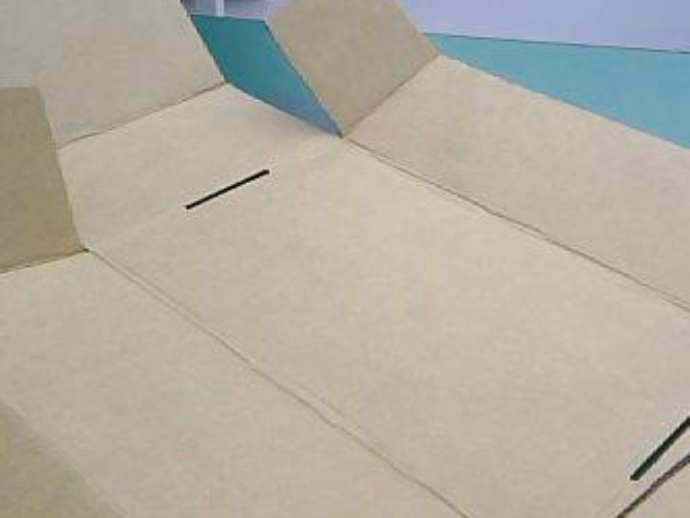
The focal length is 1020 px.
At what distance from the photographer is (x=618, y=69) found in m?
0.73

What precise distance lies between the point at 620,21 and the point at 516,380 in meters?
2.35

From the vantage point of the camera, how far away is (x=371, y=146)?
61.9cm

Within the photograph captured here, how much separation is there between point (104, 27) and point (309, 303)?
0.25 metres

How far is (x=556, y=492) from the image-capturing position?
0.39 m

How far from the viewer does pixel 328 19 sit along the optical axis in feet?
2.03

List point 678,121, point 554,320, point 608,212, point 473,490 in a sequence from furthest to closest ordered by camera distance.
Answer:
point 678,121, point 608,212, point 554,320, point 473,490

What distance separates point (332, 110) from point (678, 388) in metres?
0.28

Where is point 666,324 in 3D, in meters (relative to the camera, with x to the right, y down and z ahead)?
(0.152, 0.031, 0.483)

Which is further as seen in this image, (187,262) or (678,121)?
(678,121)

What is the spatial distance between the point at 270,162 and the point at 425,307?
157mm

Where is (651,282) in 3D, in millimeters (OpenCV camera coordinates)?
(153, 12, 510)

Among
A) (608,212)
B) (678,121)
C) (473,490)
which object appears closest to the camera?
(473,490)

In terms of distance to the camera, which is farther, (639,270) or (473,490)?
(639,270)

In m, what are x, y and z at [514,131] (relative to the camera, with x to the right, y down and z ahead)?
(0.101, -0.076, 0.603)

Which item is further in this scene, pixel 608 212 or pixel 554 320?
pixel 608 212

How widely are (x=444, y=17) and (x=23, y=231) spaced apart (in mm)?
2199

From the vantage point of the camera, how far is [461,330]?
1.550 feet

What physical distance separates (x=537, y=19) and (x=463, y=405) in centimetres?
230.8

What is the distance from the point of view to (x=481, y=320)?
1.571ft

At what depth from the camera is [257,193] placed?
0.57m

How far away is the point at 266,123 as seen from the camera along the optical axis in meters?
0.63

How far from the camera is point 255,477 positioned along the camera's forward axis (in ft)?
1.29
